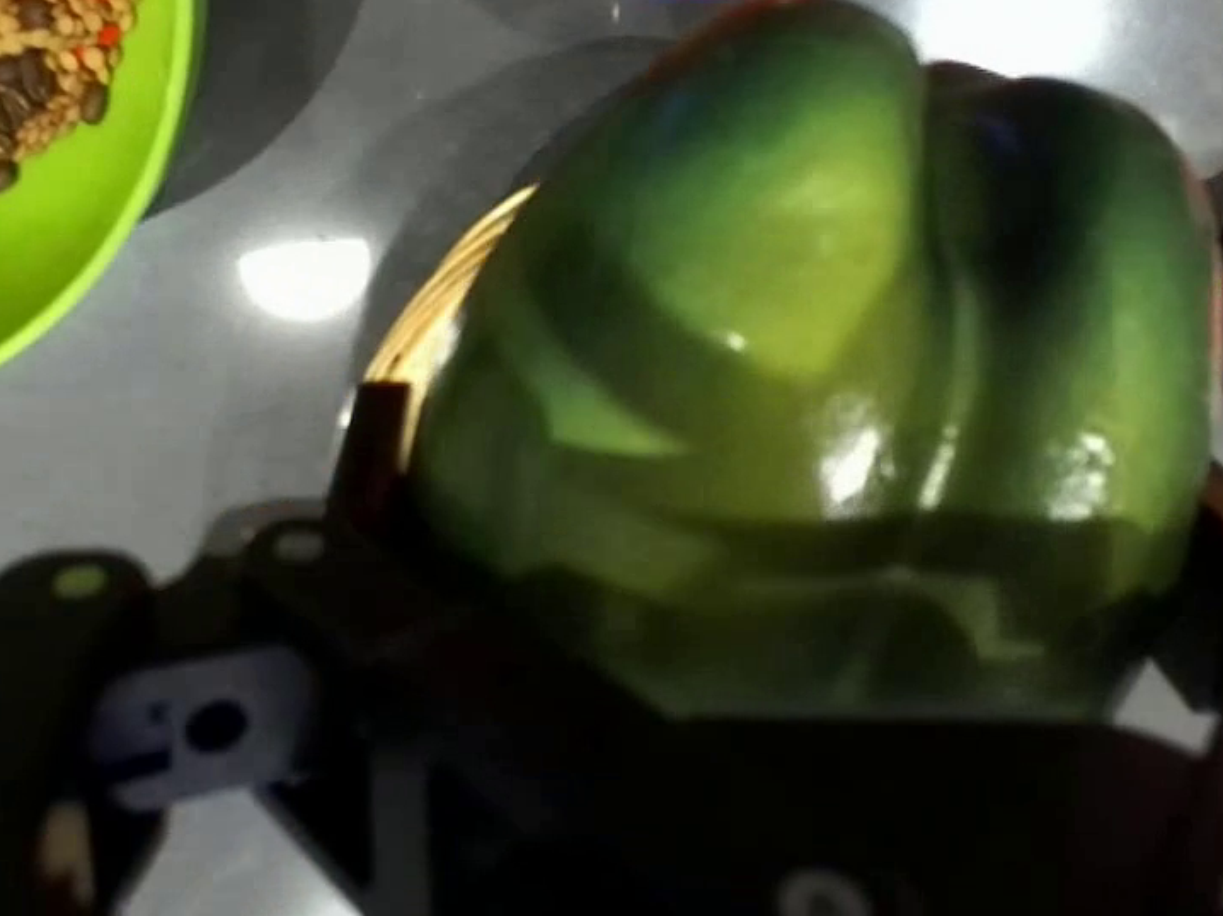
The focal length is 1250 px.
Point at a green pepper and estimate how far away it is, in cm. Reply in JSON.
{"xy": [811, 433], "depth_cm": 11.0}
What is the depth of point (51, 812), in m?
0.08
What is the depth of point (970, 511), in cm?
11.3
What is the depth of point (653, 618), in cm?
11.3
